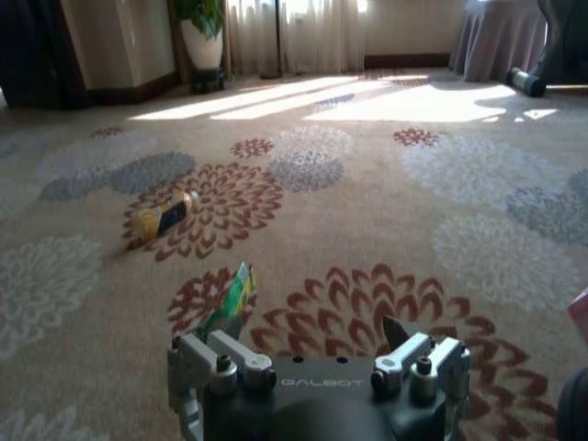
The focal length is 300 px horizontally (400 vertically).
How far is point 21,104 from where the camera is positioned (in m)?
2.450

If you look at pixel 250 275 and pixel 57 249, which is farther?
pixel 57 249

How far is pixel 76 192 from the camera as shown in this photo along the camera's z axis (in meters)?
1.205

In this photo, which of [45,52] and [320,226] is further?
[45,52]

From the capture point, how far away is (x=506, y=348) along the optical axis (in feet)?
1.923

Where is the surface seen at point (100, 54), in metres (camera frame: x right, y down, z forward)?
(-1.488, -0.951, 2.236)

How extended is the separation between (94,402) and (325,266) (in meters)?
0.540

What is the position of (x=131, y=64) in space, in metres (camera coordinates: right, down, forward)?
(-1.259, -0.899, 2.250)

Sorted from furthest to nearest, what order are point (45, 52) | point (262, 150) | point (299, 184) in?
point (45, 52) > point (262, 150) > point (299, 184)

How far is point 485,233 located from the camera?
2.823 feet

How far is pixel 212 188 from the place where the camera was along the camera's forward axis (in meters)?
1.164

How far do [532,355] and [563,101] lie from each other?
5.774ft

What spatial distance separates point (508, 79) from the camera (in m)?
2.110

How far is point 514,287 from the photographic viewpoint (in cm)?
70.4

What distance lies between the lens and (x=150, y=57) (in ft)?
8.006

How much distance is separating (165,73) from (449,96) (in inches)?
90.94

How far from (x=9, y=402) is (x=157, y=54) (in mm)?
2456

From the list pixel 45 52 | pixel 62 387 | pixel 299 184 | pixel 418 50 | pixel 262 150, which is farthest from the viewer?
pixel 418 50

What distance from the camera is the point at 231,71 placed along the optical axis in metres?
2.883

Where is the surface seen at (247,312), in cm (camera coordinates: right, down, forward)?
(-11.6, 15.6, 68.9)

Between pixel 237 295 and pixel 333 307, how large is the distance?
0.716 ft

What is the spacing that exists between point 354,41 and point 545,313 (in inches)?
97.92

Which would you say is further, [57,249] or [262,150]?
[262,150]
